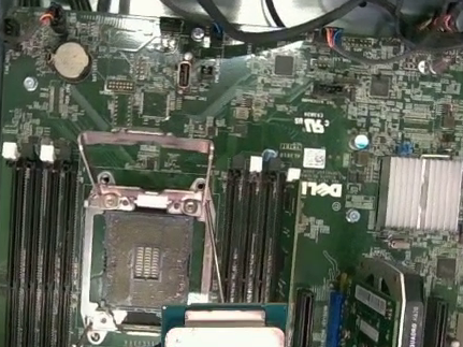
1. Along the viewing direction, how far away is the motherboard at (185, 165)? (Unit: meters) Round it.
0.25 m
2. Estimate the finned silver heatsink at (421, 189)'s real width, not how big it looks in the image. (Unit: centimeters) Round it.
5 cm
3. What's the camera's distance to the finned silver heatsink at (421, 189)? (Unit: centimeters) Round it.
25 cm
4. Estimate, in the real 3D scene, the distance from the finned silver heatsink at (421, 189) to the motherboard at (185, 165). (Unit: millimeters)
139 mm
